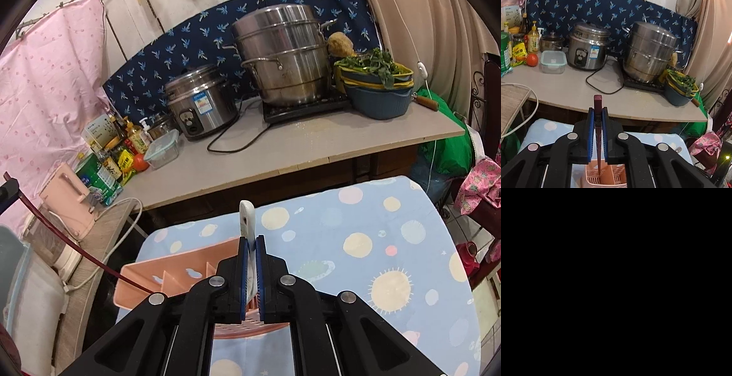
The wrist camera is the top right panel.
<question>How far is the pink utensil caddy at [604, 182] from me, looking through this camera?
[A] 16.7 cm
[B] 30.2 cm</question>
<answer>B</answer>
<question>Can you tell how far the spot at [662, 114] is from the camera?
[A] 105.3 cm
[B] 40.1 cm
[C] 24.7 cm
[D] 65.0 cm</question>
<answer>D</answer>
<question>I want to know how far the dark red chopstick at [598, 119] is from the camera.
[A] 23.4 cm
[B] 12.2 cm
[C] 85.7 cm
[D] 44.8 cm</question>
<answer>B</answer>
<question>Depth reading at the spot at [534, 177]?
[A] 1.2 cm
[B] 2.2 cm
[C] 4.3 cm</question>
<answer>C</answer>
